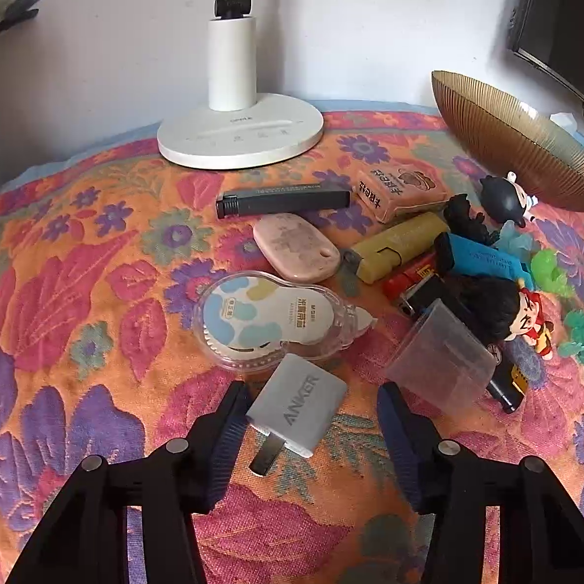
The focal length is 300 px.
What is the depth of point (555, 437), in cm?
11.6
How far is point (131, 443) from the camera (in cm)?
10.3
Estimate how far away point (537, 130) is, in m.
0.295
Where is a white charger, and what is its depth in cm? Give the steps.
Position in the image: (294, 409)
Endpoints: (254, 401), (320, 439)
Size in pixels = sqrt((320 - 254)^2 + (439 - 401)^2) = 76 px
Actual size: about 2.5 cm
Distance from the camera = focal length * actual size / size in pixels = 300 * 2.5 / 76 = 9.9 cm
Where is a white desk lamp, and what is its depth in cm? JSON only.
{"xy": [245, 128], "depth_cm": 22.2}
